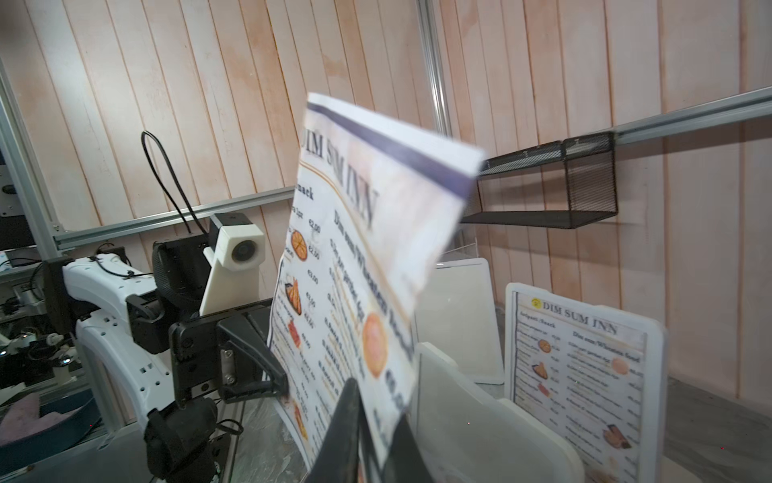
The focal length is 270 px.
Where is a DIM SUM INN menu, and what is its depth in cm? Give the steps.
Position in the image: (585, 354)
Edge pixels: (506, 382), (664, 386)
Apparent size = √((664 - 506)² + (386 - 382)²) = 158 px
True size ≈ 17.8 cm
Distance from the camera = focal length · true size / apparent size = 270 · 17.8 / 158 = 30.4 cm
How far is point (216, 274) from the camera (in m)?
0.23
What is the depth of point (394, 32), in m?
0.79
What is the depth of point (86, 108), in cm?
59.2
